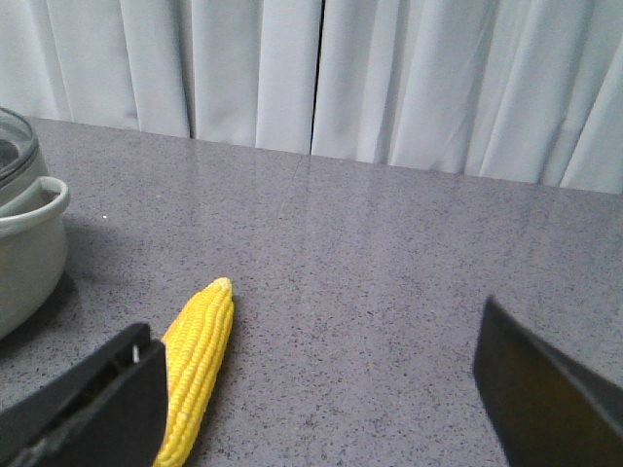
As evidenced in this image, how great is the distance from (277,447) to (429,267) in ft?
0.895

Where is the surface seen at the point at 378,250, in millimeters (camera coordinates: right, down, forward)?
(80, 33, 551)

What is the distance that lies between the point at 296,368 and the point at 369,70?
466mm

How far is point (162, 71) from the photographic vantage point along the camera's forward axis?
73.8cm

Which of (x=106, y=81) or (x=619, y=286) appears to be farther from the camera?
(x=106, y=81)

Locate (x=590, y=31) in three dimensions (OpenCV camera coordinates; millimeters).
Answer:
(371, -251, 635)

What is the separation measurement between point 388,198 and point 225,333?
35.5 cm

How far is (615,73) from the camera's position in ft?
2.141

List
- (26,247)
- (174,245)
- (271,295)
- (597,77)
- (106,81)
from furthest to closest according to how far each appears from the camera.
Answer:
(106,81), (597,77), (174,245), (271,295), (26,247)

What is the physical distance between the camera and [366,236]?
574 mm

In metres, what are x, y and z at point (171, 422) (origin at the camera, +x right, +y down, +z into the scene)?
(-0.083, 0.122, 0.294)

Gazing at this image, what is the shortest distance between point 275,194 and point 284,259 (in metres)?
0.151

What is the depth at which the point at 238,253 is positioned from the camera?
52.4 centimetres

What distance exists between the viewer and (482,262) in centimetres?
54.9

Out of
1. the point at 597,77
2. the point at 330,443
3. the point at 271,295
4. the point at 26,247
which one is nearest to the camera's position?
the point at 330,443

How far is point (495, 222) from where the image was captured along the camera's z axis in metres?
0.630

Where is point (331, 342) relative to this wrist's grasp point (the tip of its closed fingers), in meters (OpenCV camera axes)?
(0.017, 0.074, 0.304)

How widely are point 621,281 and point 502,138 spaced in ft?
0.878

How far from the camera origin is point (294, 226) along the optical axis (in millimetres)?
583

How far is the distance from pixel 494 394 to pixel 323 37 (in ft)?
2.138

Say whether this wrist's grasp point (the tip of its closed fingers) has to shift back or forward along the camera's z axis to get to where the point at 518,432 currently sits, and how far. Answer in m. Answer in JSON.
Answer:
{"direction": "back", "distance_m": 0.020}

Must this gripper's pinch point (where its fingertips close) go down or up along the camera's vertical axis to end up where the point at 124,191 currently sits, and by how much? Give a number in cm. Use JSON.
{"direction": "up", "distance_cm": 7.2}

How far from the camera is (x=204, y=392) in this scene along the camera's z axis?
328 millimetres

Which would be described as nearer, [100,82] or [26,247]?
[26,247]

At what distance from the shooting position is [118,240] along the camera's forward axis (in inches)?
20.72

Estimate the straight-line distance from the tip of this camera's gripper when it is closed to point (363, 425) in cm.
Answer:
26.6

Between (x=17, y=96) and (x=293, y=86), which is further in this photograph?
(x=17, y=96)
